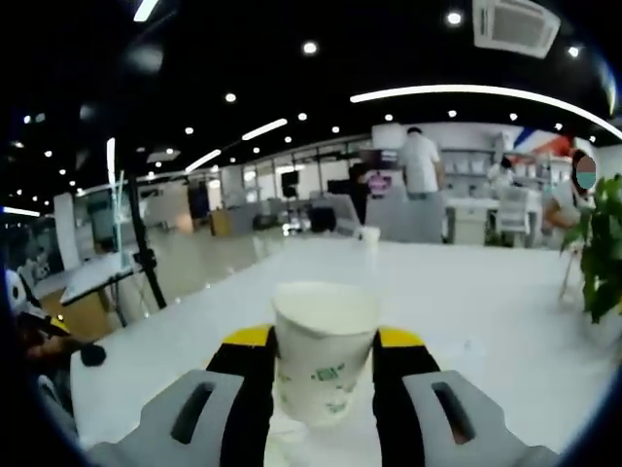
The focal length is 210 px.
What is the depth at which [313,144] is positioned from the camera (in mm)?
5559

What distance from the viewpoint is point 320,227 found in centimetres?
452.9

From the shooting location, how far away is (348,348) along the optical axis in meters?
0.082

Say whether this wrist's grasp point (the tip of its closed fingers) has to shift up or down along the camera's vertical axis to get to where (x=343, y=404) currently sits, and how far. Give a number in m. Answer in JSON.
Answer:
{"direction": "down", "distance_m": 0.046}

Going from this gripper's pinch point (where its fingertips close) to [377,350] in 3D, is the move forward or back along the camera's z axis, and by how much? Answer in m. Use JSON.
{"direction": "back", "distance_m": 0.041}

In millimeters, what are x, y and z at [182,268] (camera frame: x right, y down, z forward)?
(-2662, 598, 3273)

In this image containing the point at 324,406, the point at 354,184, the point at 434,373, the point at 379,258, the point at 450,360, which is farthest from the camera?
the point at 354,184

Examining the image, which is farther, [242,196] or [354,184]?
[242,196]

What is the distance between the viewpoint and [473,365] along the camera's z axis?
0.208 meters

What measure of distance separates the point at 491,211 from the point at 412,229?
5.958ft

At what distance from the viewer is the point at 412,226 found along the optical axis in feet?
3.520

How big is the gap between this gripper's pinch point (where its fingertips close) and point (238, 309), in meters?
0.420

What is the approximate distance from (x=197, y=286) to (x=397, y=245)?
275.0cm

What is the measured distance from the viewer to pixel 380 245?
872 mm

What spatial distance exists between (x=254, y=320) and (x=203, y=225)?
19.511ft

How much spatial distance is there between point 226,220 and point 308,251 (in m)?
4.630

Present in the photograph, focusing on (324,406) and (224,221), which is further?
(224,221)

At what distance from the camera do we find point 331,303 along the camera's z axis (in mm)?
99

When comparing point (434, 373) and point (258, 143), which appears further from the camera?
point (258, 143)

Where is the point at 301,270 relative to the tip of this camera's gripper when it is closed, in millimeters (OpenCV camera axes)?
(-75, 59, 556)

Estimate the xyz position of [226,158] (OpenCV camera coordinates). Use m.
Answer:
(-2.742, -2.299, 5.251)

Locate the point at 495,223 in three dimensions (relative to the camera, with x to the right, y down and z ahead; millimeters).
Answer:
(2155, -168, 1865)

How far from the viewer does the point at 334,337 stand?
3.08 inches

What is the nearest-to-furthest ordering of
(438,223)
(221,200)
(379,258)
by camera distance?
(379,258), (438,223), (221,200)

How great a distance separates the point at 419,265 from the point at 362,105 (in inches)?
171.38

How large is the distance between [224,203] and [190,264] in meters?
2.474

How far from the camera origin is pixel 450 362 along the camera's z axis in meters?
0.233
